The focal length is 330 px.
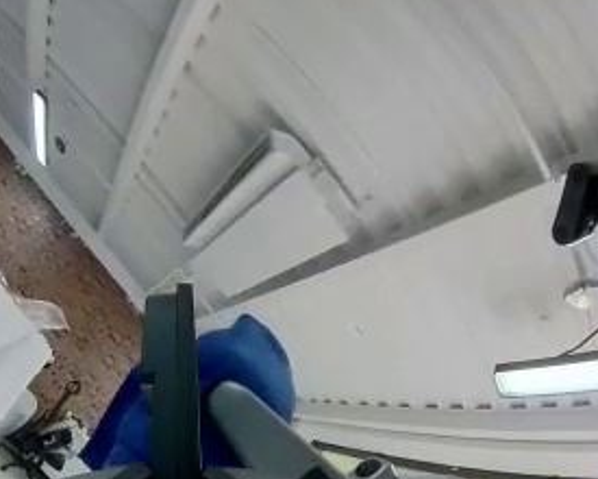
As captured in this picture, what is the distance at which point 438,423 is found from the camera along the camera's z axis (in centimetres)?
246.5

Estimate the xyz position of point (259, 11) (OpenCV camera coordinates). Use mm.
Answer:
(-134, -1315, 1814)

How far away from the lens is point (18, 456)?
1.847m

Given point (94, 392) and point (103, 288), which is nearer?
point (94, 392)

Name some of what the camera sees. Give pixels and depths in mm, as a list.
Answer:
- cloth (231, 371): 167 mm
- telephone (168, 419): 91 mm

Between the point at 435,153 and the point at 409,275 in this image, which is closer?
the point at 435,153

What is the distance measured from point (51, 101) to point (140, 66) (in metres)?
1.874

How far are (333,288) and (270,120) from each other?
131.0 cm

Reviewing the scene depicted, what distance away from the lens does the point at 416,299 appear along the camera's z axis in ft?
7.567

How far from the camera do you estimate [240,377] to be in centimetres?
16.8

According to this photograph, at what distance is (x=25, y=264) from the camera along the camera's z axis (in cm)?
311.6

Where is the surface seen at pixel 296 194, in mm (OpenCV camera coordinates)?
(-10, -261, 2018)

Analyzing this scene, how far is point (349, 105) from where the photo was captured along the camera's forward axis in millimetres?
1900

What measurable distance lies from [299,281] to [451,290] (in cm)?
107.8

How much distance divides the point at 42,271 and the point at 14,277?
1.242 ft

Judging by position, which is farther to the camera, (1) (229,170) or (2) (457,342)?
(1) (229,170)

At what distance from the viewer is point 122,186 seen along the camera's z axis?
3.237m

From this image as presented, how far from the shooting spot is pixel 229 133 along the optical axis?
2.399 m
